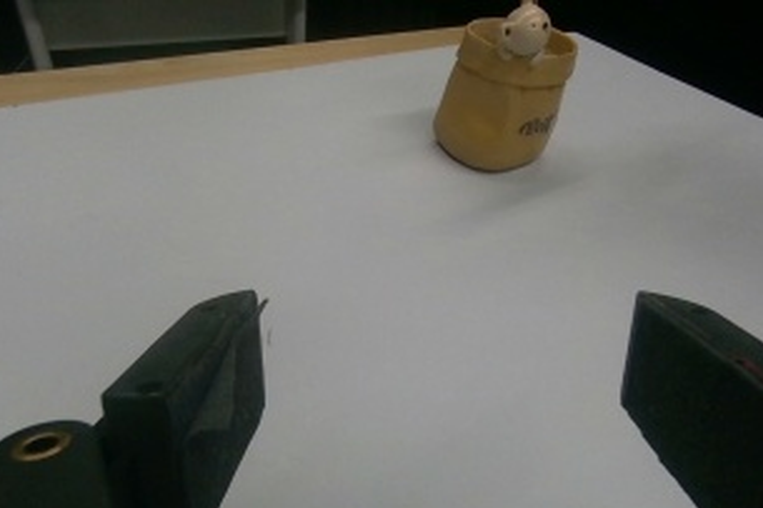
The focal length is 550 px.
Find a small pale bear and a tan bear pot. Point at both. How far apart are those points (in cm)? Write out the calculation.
Small pale bear: pixel (534, 36), depth ≈ 30.6 cm
Tan bear pot: pixel (496, 113), depth ≈ 34.4 cm
Offset in the image plane ≈ 3.5 cm
Depth offset = 34.4 - 30.6 = 3.8 cm
Distance = √(offset in the image plane² + depth offset²) = √(3.5² + 3.8²) = 5.2 cm
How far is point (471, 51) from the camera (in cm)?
33.5
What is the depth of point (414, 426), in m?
0.214
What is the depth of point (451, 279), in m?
0.284
